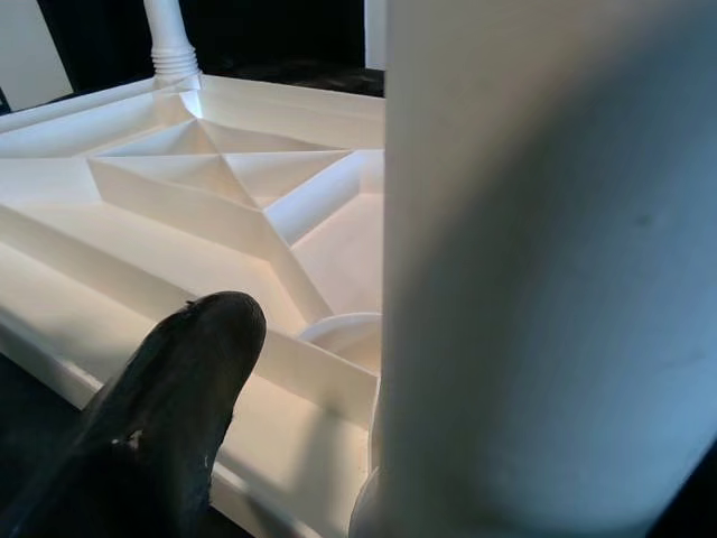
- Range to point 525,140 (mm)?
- Somewhere near 47mm.
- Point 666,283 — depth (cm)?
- Approximately 5cm.
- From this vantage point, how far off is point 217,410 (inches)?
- The depth is 3in.
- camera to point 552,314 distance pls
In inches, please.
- About 2in.
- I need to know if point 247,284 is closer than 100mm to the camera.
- no
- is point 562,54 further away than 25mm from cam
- yes
